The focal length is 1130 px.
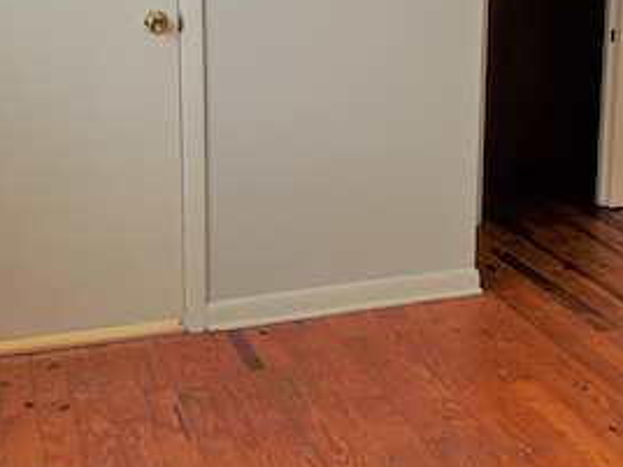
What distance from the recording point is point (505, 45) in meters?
5.21

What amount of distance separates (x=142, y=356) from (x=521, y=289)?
1.30 metres

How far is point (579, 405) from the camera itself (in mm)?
3062

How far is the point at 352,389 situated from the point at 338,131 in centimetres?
84

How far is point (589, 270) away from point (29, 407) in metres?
1.98

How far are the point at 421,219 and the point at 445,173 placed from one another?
172mm

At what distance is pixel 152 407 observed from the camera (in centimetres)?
315

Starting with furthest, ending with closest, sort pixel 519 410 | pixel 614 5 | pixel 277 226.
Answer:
pixel 614 5 > pixel 277 226 > pixel 519 410

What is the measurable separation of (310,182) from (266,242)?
23 cm

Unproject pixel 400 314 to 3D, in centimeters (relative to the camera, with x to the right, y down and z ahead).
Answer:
(29, 26, 372)

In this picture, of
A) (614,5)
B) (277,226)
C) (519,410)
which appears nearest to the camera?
(519,410)

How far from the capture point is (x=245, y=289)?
364 cm

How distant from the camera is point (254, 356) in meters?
3.44

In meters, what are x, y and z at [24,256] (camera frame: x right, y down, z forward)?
(-0.82, 0.06, 3.45)

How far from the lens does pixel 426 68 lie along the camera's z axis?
3613mm

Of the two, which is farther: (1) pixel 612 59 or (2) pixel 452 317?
(1) pixel 612 59

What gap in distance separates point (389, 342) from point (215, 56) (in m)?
1.01

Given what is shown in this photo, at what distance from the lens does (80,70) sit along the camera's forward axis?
3318 mm

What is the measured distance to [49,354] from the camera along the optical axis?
3.51m

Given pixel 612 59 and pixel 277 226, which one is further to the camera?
pixel 612 59

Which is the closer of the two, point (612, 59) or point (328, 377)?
point (328, 377)

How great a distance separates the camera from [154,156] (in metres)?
3.46

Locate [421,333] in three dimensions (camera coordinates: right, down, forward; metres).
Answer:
(0.35, 0.31, 3.57)
